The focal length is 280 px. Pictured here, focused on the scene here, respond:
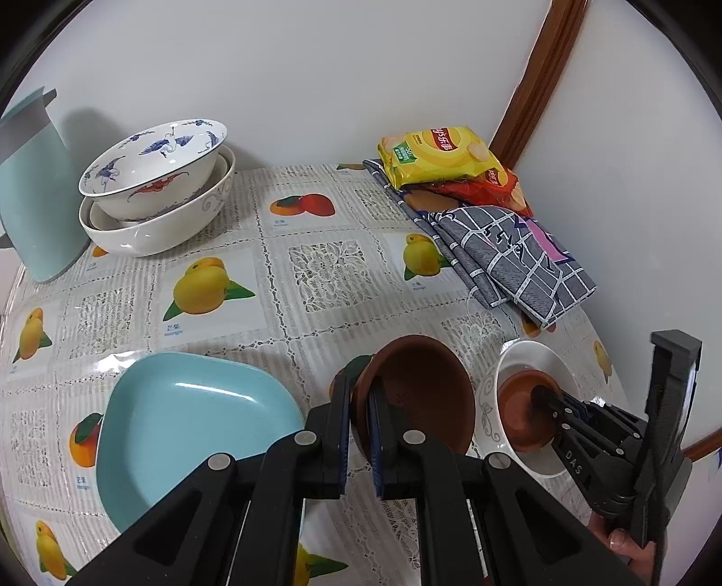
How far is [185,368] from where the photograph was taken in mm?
164

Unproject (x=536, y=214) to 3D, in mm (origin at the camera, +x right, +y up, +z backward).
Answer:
(420, 232, -519)

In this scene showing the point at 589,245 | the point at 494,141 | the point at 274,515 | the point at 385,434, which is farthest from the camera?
the point at 494,141

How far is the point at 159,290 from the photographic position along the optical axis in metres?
0.217

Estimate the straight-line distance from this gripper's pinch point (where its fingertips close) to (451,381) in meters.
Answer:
0.047

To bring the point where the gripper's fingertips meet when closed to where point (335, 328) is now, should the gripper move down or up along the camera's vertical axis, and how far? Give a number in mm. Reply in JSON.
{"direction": "up", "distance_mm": 21}

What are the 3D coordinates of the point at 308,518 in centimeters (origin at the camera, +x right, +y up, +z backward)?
(-3.4, -14.3, -15.4)

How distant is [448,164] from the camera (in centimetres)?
34.8

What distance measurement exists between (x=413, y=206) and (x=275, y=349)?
10.95 inches

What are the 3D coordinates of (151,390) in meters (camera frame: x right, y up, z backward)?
(-0.149, -0.056, -0.156)

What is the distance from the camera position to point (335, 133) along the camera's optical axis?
0.386m

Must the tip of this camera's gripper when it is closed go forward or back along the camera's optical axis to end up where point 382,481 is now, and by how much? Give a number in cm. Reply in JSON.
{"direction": "back", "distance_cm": 6.7}

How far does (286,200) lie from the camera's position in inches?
13.07

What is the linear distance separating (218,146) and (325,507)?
12.64 inches

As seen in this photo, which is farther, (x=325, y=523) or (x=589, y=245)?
(x=589, y=245)

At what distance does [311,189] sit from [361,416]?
341 mm

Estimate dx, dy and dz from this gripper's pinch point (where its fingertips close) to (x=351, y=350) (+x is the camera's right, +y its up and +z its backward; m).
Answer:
(-0.004, 0.004, -0.106)

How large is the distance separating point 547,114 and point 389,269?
1.849ft

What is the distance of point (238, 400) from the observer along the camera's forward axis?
17.5 centimetres

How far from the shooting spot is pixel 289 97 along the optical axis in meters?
0.304

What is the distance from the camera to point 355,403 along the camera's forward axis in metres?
0.102

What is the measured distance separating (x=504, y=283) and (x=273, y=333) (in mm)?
240

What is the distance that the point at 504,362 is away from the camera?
0.203 metres

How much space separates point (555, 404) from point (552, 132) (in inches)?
23.25

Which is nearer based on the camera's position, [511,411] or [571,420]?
[571,420]

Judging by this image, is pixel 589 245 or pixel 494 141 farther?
pixel 494 141

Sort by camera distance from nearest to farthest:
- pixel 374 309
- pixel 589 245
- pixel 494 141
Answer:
pixel 374 309 → pixel 589 245 → pixel 494 141
